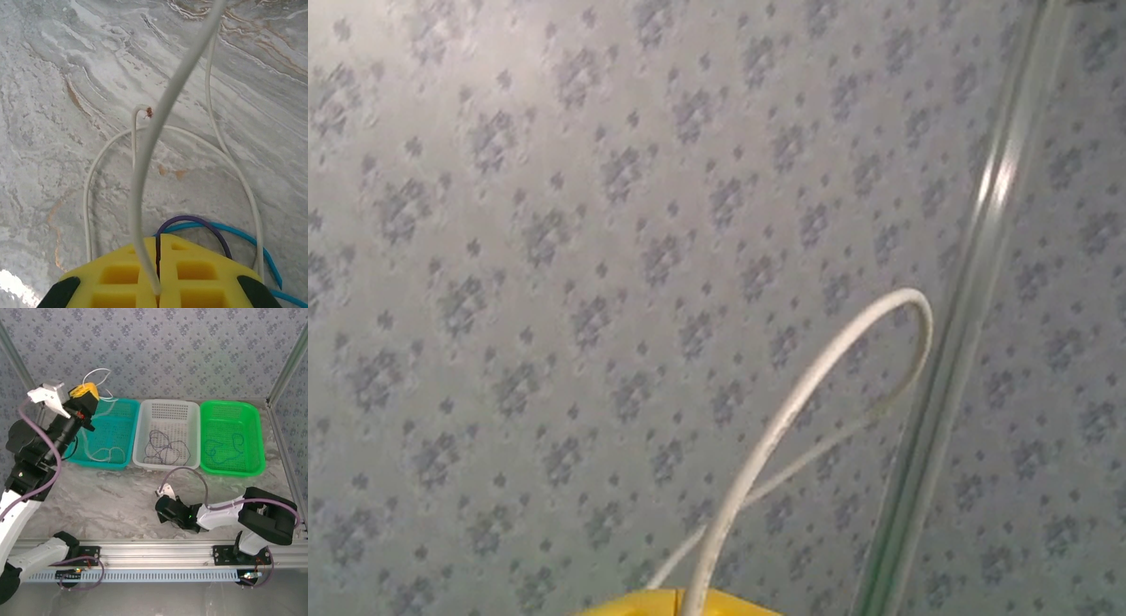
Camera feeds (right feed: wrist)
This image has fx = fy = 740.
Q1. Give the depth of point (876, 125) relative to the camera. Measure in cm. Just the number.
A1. 79.9

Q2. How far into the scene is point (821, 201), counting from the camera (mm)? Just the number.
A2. 776

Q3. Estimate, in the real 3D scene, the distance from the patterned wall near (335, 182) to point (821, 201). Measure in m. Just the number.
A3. 0.463

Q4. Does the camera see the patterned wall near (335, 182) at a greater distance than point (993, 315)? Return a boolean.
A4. false

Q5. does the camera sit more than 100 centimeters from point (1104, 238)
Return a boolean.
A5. false

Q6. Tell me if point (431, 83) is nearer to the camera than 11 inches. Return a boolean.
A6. false

